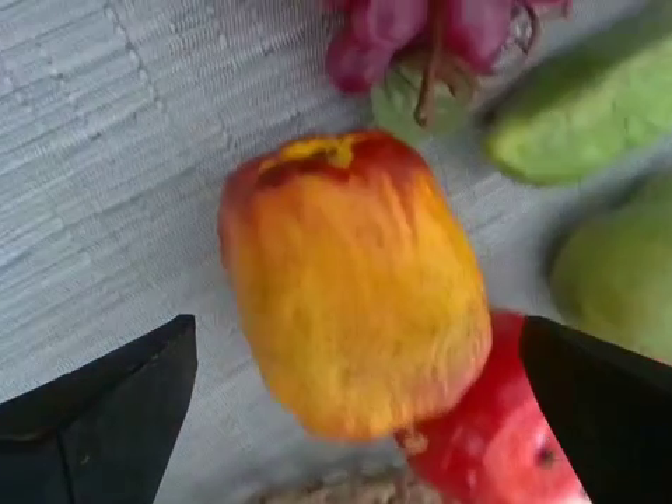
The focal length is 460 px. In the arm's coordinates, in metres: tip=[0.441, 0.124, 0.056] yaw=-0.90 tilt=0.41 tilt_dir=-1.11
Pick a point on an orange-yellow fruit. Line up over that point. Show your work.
Orange-yellow fruit: at (352, 280)
Going straight down, the gripper lands at: (368, 331)
Error right in the image: about -0.004 m
Error up in the image: about 0.013 m
Image right, in the arm's axes = (cos(yaw), sin(yaw)) = (cos(-0.90), sin(-0.90)) = (0.622, -0.783)
Image up, in the arm's axes = (-sin(yaw), cos(yaw)) = (0.783, 0.622)
Move = error right * image right + error up * image up = -0.004 * (0.622, -0.783) + 0.013 * (0.783, 0.622) = (0.008, 0.011) m
Target = tip + move = (0.441, 0.124) + (0.008, 0.011) = (0.449, 0.135) m
Length of the move = sqrt(0.008^2 + 0.011^2) = 0.014 m
Lined up already (within 0.02 m)? 0.014 < 0.02, so yes
